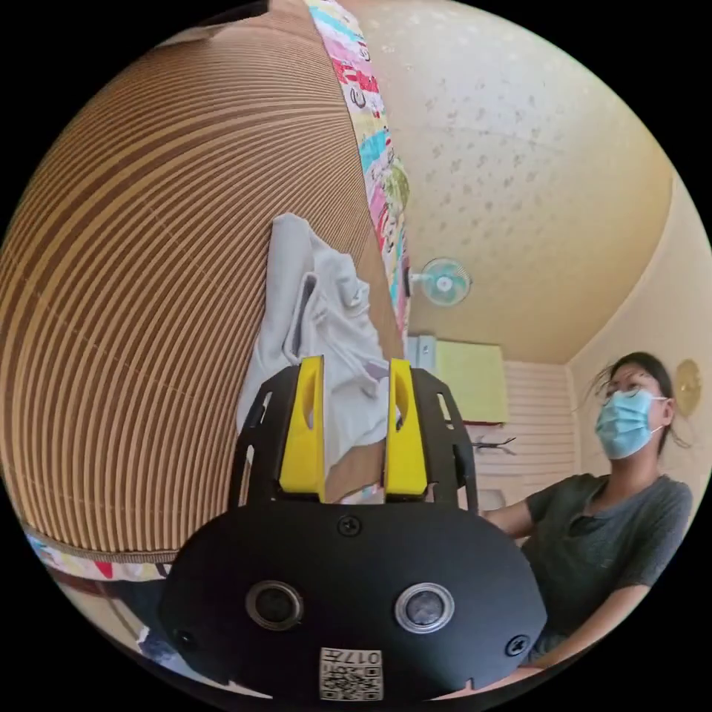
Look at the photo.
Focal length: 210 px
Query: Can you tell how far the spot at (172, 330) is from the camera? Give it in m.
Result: 0.149 meters
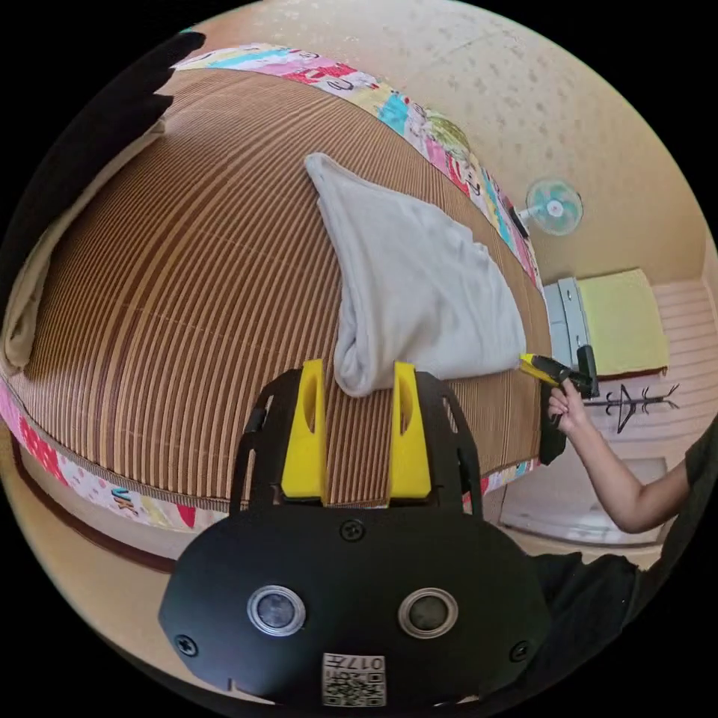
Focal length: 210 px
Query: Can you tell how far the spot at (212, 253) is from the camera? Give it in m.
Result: 0.173 meters
